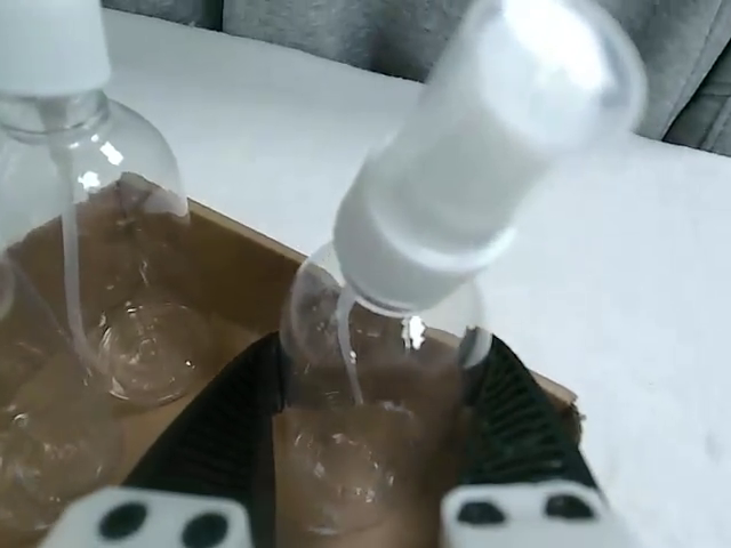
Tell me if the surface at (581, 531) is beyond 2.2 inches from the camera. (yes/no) Yes.
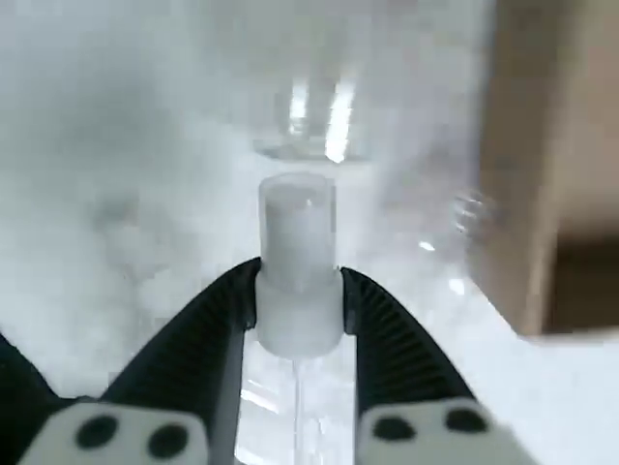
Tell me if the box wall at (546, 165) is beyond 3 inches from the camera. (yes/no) Yes.
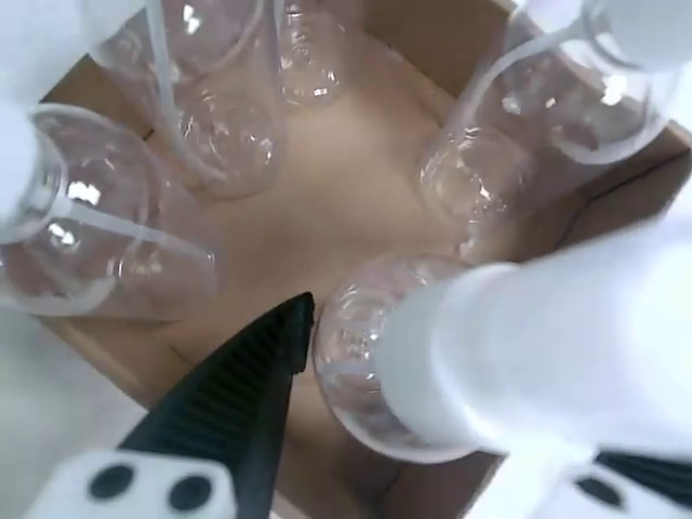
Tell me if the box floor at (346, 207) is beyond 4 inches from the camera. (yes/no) Yes.
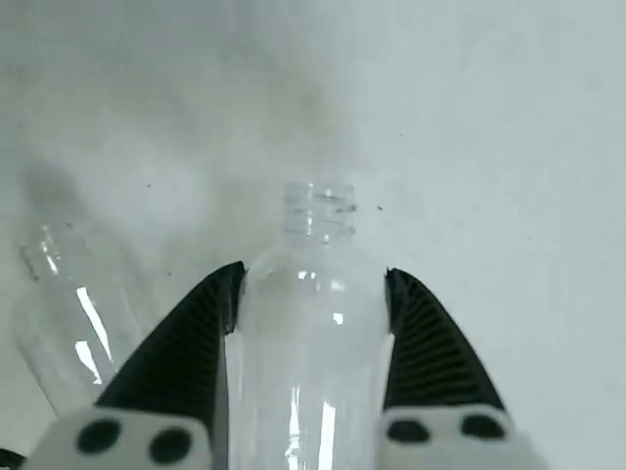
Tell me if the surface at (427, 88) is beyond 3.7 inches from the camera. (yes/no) Yes.
